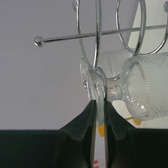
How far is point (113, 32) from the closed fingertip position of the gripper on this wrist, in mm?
129

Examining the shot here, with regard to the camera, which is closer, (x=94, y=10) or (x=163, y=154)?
(x=163, y=154)

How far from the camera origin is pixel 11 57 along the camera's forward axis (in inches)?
20.72

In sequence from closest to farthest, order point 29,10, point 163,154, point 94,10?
point 163,154, point 29,10, point 94,10

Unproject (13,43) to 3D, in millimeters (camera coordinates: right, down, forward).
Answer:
(-212, -124, 490)

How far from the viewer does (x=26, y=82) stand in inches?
24.34

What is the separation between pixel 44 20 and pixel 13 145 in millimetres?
479

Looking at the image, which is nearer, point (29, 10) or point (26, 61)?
point (29, 10)

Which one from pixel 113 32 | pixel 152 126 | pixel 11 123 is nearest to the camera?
pixel 113 32

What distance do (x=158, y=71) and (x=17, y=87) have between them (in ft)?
1.936

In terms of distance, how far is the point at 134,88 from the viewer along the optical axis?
5.40 inches

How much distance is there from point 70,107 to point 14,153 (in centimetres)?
79.8

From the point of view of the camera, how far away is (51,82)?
2.140 feet

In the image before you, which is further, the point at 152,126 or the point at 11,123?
the point at 11,123

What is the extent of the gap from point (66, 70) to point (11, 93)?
234 mm

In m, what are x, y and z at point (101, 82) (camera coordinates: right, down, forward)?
(0.017, -0.001, 0.143)

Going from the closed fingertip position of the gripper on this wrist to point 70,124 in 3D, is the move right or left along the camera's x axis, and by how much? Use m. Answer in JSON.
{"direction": "left", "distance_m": 0.023}

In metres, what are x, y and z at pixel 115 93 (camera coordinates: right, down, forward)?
(0.032, 0.009, 0.149)

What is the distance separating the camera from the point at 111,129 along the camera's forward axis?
7.7 cm

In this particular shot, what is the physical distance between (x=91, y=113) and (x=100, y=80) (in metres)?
0.048

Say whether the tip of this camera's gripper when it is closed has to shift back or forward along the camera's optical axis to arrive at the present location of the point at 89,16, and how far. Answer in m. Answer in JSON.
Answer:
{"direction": "forward", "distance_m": 0.333}

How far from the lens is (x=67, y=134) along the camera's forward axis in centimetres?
4.0

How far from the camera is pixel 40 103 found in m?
0.735

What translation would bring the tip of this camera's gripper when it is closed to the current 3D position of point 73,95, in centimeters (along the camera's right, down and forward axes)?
(-6.3, 3.7, 60.1)

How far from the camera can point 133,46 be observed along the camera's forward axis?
0.552 m

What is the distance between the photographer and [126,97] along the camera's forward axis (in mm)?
145
